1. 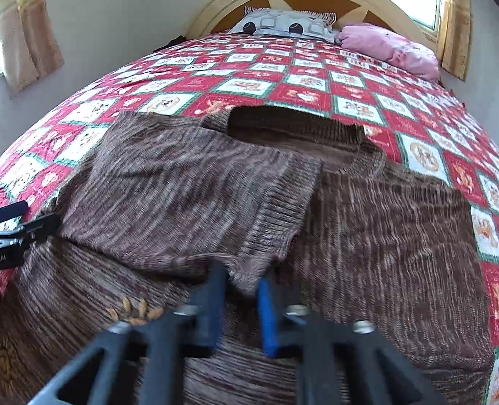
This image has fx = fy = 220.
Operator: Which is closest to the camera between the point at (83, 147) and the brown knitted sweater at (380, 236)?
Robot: the brown knitted sweater at (380, 236)
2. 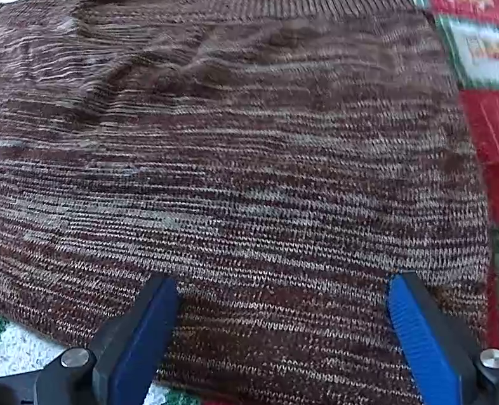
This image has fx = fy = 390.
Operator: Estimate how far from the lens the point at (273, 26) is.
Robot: 20.6 centimeters
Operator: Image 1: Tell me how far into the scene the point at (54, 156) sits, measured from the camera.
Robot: 23.9 centimeters
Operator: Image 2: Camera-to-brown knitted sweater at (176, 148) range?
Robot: 15.3 centimeters
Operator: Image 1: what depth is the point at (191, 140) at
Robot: 20.3 centimeters
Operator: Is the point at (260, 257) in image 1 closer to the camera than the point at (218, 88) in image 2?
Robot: yes
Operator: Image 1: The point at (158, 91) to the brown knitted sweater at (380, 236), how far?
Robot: 39.7 centimeters
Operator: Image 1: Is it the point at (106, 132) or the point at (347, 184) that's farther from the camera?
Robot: the point at (106, 132)
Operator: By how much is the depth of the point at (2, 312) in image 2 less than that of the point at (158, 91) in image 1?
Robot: 21.3 centimeters
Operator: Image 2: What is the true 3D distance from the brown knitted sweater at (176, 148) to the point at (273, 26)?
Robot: 10.4 centimeters
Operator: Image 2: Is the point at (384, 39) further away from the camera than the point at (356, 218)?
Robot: yes
